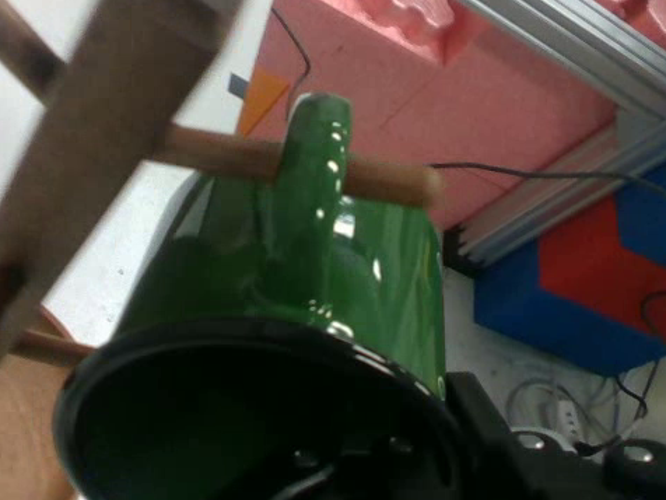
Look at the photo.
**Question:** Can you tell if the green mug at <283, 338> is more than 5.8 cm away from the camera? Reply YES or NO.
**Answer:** YES

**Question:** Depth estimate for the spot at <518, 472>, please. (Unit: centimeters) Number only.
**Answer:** 12.7

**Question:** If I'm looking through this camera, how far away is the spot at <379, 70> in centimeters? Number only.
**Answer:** 120.1

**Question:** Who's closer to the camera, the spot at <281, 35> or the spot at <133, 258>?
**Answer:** spot at <133, 258>

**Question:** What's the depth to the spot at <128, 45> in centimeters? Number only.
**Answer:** 15.2

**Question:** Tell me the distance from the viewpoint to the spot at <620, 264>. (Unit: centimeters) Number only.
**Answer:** 126.3

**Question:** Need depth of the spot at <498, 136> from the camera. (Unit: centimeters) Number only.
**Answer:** 128.0

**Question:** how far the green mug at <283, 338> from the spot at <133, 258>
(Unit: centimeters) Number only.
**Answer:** 36.4

